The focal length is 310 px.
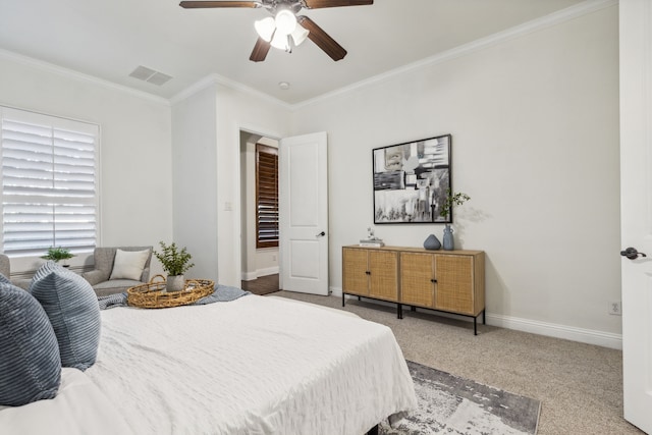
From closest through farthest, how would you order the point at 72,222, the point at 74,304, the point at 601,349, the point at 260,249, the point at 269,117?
1. the point at 74,304
2. the point at 601,349
3. the point at 72,222
4. the point at 269,117
5. the point at 260,249

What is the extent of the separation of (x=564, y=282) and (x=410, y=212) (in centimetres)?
157

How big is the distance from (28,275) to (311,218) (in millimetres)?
3249

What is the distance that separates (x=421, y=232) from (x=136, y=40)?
3.58 m

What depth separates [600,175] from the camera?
2.56 meters

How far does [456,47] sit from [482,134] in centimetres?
98

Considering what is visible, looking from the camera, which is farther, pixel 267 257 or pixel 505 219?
pixel 267 257

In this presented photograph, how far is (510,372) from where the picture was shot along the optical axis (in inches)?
84.4

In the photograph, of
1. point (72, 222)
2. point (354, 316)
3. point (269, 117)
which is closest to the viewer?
point (354, 316)

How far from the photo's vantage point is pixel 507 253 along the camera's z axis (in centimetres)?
300

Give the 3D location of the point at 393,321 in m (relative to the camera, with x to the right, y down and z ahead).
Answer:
(0.71, 1.09, 3.24)

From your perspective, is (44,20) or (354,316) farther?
(44,20)

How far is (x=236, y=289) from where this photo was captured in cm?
209

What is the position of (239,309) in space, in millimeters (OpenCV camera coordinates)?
(-472, 503, 1688)

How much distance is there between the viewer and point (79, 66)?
139 inches

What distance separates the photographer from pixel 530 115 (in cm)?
287

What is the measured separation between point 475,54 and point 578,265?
88.8 inches

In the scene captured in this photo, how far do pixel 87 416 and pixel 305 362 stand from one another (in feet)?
1.96

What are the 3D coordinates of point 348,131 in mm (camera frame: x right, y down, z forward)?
(313, -1168, 4199)

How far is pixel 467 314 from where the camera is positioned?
284 centimetres

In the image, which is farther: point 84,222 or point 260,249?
point 260,249

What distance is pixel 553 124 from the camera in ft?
9.05

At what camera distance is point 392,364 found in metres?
1.37
